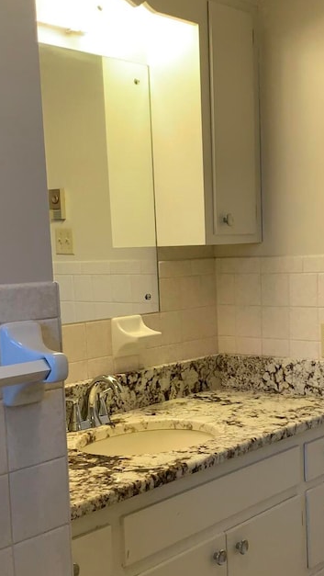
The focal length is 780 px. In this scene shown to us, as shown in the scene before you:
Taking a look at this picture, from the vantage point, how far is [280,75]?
2545 mm

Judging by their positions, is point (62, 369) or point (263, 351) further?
point (263, 351)

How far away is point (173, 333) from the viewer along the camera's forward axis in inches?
102

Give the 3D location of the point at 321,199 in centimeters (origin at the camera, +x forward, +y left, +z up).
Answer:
(246, -50, 27)

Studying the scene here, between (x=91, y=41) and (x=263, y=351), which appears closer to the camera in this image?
(x=91, y=41)

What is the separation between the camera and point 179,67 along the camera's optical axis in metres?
2.38

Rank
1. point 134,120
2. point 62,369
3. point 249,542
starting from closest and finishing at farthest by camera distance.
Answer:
point 62,369, point 249,542, point 134,120

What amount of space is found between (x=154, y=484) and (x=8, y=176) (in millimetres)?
795

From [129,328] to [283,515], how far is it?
0.72m

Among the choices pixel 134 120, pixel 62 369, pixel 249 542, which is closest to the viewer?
pixel 62 369

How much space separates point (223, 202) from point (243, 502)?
94 cm

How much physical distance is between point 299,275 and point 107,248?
661 mm

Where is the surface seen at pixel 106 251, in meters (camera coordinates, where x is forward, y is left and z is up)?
(2.26, 0.16, 0.10)

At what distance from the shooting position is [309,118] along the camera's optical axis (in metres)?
2.48

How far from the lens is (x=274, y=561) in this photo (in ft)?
6.81

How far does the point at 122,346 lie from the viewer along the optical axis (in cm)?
237

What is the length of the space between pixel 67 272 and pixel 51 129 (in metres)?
0.37

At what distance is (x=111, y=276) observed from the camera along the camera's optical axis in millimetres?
2283

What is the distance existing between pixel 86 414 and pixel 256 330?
0.76 meters

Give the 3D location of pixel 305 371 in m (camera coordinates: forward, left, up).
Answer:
(2.50, -0.47, -0.27)

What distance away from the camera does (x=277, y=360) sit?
2.57 metres

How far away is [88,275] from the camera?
2.19 m

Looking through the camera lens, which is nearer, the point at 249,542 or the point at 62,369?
the point at 62,369
